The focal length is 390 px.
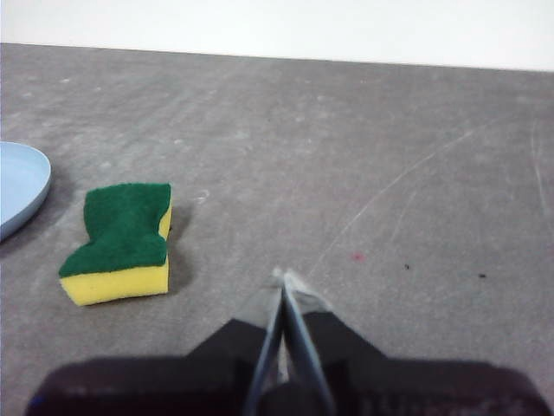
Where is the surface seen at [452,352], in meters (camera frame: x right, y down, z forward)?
(0.102, 0.088, 0.239)

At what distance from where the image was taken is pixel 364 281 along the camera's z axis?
28.6 centimetres

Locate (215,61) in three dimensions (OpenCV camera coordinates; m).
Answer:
(-0.127, -0.271, 0.730)

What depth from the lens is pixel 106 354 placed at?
23.9 cm

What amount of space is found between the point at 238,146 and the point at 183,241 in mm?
171

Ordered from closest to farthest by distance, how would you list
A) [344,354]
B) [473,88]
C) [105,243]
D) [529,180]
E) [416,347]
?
[344,354]
[416,347]
[105,243]
[529,180]
[473,88]

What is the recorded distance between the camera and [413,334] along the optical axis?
249 millimetres

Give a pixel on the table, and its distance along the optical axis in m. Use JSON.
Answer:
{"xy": [415, 178], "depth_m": 0.397}

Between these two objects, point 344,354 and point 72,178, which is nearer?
point 344,354

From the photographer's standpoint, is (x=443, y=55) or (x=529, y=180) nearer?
(x=529, y=180)

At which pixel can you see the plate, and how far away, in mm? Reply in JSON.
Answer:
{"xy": [19, 184], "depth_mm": 382}

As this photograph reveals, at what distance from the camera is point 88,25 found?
0.789 m

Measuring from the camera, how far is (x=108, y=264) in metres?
0.256

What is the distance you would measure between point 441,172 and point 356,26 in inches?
16.13

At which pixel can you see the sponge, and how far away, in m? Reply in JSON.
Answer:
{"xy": [122, 240], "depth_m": 0.271}

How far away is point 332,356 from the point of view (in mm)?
80

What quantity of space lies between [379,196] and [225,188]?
0.150m

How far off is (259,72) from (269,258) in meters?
0.466

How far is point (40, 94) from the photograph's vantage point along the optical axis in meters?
0.594

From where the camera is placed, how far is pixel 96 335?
9.85 inches
